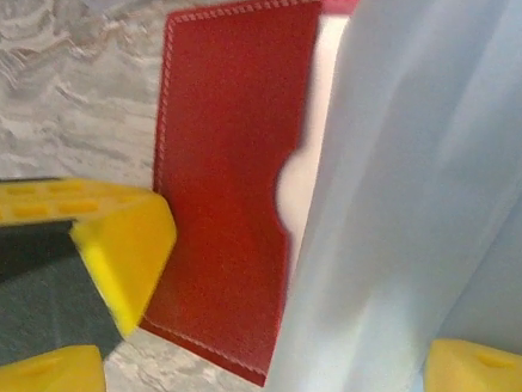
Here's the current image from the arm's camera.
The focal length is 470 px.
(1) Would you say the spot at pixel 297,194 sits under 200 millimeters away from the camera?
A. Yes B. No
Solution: A
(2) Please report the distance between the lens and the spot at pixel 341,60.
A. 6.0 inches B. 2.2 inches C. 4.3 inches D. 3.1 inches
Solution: C
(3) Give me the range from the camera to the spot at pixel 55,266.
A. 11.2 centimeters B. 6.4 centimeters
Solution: A
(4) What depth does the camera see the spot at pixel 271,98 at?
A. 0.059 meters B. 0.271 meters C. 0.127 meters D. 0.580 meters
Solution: C
